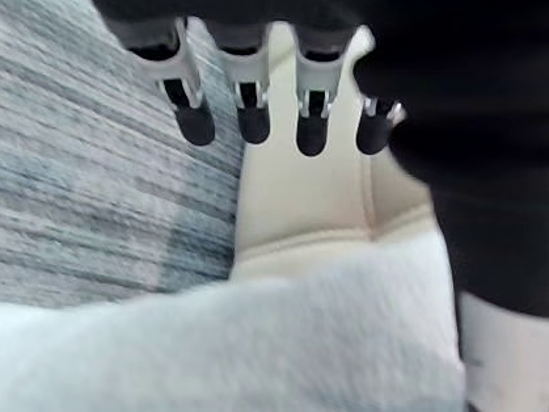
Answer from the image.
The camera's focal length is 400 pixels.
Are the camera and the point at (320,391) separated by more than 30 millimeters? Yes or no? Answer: Yes
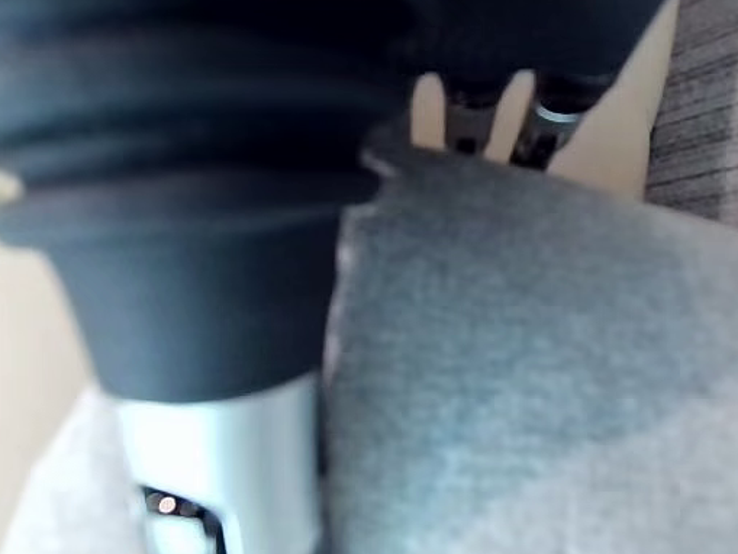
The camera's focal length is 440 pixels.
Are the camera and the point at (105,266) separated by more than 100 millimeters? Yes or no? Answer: No
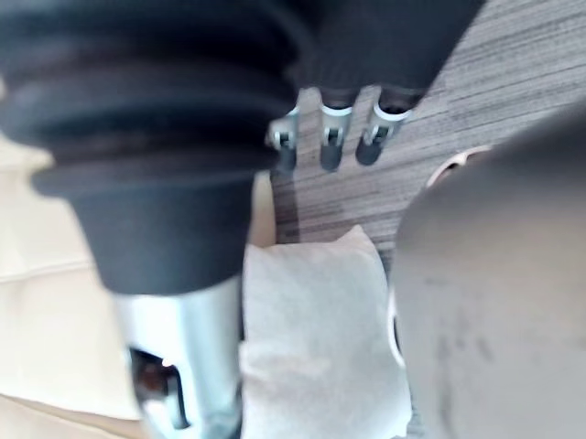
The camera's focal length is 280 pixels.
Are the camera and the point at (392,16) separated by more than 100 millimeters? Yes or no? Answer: No
